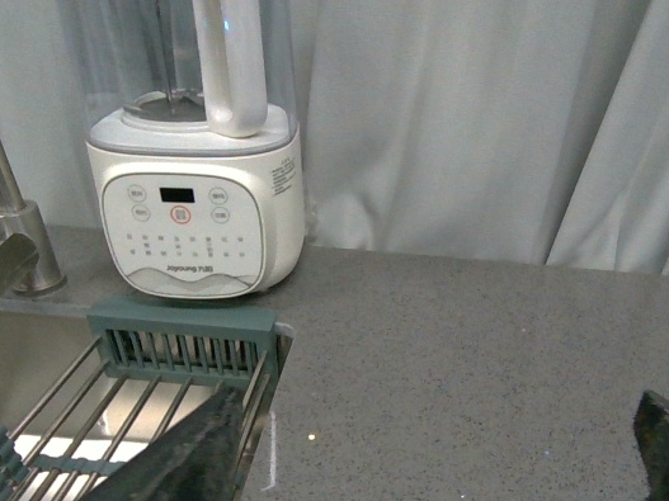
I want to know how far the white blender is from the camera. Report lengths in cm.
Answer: It's roughly 46.1 cm from the lens.
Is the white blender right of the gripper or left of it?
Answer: Left, as far as I can tell.
